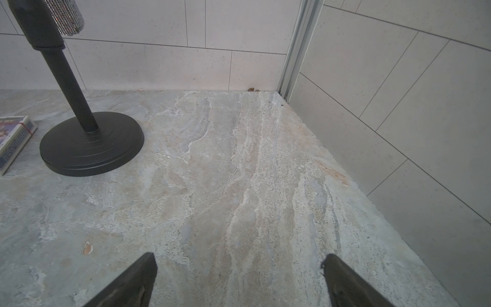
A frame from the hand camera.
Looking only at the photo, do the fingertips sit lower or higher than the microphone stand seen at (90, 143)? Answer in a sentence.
In the photo, the fingertips appear lower than the microphone stand seen at (90, 143).

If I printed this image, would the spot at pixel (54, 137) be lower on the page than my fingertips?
No.

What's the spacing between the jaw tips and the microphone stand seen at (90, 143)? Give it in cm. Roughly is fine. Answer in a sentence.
The fingertips are 25 centimeters from the microphone stand seen at (90, 143).

